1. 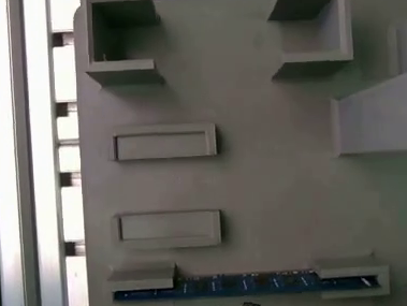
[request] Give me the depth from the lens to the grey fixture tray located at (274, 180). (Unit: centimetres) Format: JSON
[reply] {"estimate_cm": 23.6}
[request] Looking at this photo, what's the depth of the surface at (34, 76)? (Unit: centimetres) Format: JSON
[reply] {"estimate_cm": 24.3}
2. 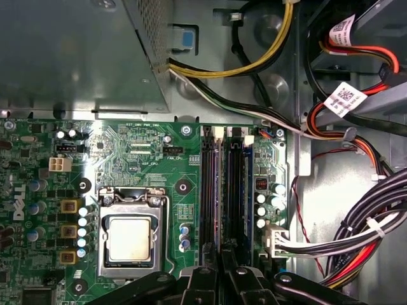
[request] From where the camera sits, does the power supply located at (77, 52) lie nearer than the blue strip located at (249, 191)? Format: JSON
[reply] {"estimate": true}
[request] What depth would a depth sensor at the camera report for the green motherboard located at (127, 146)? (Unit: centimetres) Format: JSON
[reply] {"estimate_cm": 19.2}
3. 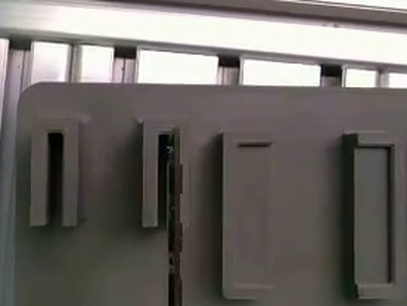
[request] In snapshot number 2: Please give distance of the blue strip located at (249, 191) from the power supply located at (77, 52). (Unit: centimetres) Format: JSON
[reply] {"estimate_cm": 12.5}
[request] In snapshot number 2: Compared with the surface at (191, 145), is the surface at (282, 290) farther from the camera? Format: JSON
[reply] {"estimate": false}
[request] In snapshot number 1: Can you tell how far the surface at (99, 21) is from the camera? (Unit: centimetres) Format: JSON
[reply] {"estimate_cm": 21.0}
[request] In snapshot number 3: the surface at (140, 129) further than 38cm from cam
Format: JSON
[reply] {"estimate": false}
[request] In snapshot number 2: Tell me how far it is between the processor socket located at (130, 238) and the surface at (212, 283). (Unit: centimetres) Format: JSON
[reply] {"estimate_cm": 10.7}
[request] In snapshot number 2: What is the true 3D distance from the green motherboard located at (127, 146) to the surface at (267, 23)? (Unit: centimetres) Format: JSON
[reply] {"estimate_cm": 15.5}
